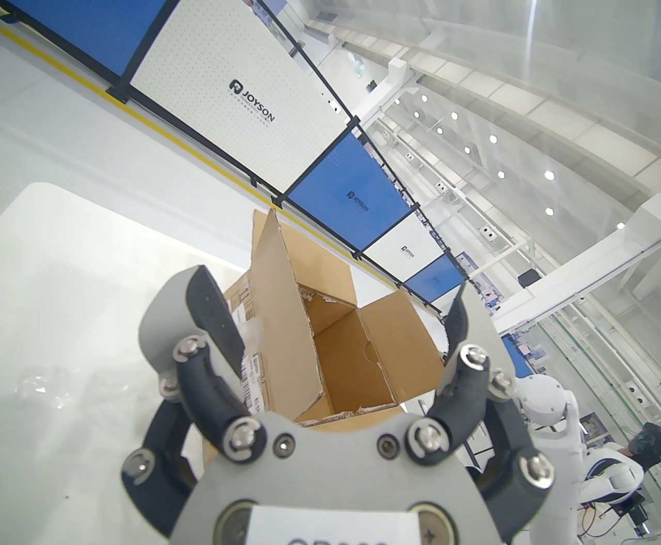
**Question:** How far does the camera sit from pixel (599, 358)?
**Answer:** 6.35 m

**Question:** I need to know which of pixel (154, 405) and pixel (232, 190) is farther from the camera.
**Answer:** Pixel (232, 190)

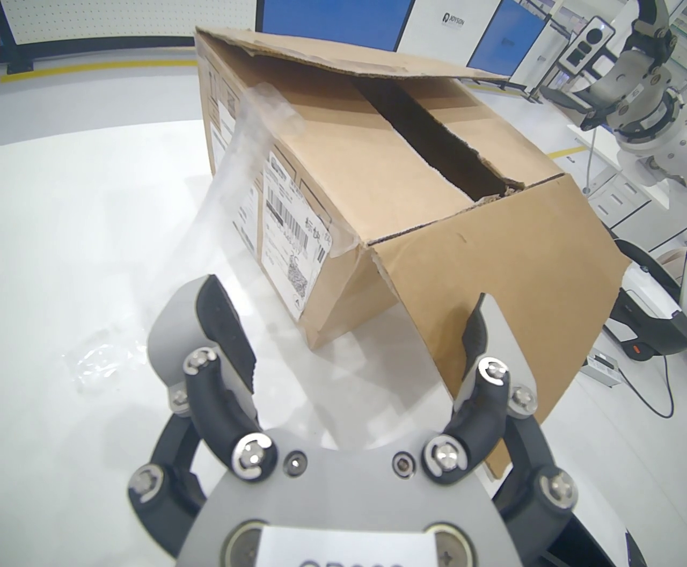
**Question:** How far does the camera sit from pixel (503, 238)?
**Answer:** 0.16 m

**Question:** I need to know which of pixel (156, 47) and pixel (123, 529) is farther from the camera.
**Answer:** Pixel (156, 47)

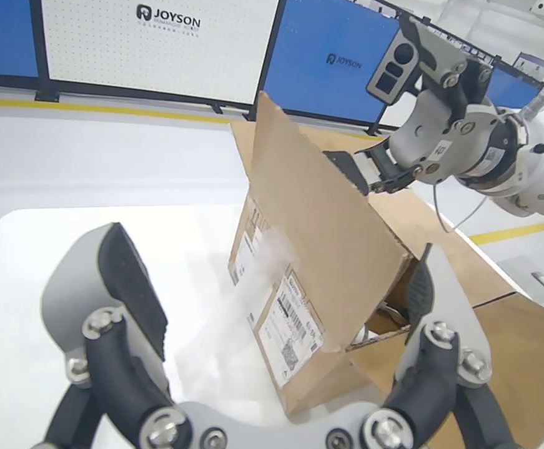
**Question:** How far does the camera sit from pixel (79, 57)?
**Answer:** 1.93 m

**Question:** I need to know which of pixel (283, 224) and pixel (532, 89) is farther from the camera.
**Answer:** Pixel (532, 89)

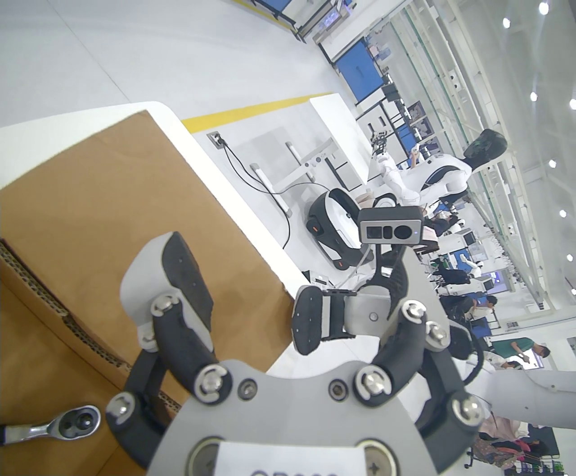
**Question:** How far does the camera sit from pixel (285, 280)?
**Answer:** 0.53 m

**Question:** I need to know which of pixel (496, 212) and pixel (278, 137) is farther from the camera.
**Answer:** Pixel (496, 212)

